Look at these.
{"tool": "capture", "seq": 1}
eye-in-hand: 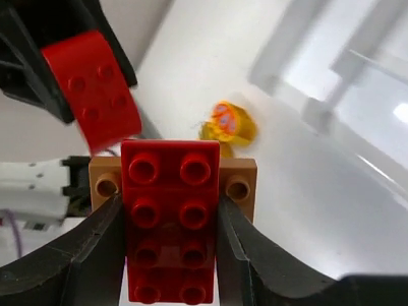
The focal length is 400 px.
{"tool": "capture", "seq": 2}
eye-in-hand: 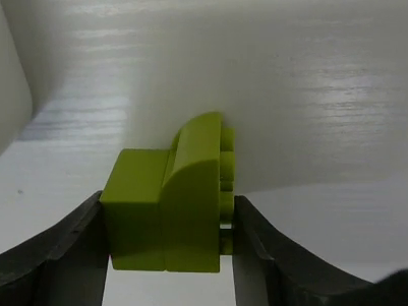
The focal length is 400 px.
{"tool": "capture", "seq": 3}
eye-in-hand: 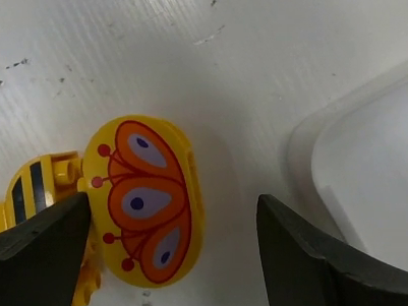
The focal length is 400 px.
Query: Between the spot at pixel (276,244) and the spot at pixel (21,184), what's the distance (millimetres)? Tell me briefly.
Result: Just about 92 millimeters.
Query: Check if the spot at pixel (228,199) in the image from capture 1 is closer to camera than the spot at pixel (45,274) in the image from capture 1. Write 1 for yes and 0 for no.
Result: 0
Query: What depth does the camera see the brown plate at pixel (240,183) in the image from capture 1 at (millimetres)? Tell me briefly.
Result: Estimated at 149 millimeters.
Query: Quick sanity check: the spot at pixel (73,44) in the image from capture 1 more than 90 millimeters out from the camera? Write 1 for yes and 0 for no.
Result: 1
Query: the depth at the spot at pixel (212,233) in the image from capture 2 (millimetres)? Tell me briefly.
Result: It's 127 millimeters away.
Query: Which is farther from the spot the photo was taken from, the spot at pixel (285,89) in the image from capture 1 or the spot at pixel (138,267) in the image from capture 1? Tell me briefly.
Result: It would be the spot at pixel (285,89) in the image from capture 1.
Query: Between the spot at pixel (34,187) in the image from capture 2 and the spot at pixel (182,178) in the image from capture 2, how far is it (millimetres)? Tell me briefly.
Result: My estimate is 78 millimeters.
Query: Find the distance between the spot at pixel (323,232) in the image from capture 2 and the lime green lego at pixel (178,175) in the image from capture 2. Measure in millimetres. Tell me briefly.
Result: About 78 millimeters.
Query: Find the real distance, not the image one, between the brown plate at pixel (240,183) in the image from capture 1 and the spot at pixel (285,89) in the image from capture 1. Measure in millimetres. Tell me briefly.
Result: roughly 351 millimeters
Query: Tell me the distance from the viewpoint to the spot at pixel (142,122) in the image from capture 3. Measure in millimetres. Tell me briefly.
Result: 143 millimeters or so.
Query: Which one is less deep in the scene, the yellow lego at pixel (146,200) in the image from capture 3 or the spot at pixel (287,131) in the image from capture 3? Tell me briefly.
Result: Pretty sure it's the yellow lego at pixel (146,200) in the image from capture 3.
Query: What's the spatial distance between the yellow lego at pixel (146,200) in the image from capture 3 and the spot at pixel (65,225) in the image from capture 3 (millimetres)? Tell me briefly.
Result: Roughly 30 millimeters.
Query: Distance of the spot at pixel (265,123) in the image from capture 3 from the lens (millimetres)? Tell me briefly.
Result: That's 171 millimeters.
